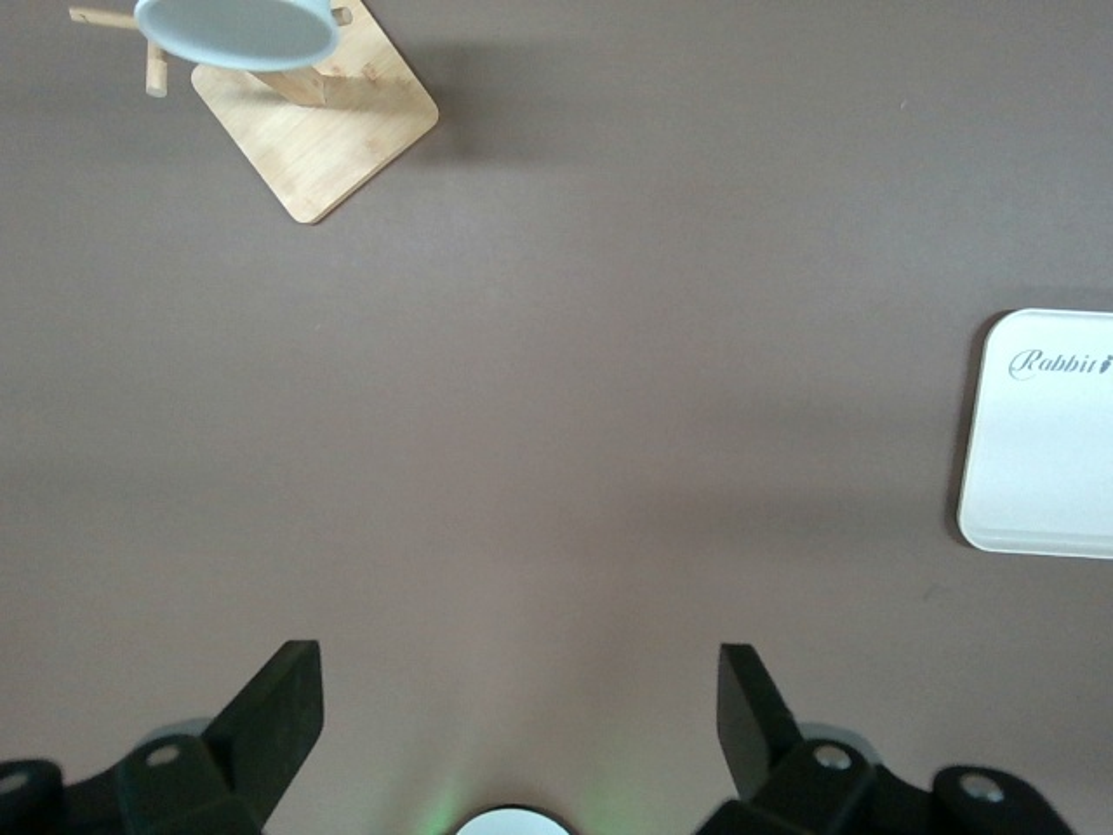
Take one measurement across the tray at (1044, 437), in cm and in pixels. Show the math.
Real size: about 22.5 cm
Edges: (1034, 308), (1034, 554)
Apparent size = 554 - 308 = 246 px
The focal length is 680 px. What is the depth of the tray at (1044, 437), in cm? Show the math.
Distance from the camera = focal length * real size / apparent size = 680 * 22.5 / 246 = 62.2 cm
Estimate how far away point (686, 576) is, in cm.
64.4
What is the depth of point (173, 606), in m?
0.674
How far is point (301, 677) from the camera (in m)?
0.140
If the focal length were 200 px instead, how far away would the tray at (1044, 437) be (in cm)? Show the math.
Distance from the camera = focal length * real size / apparent size = 200 * 22.5 / 246 = 18.3 cm
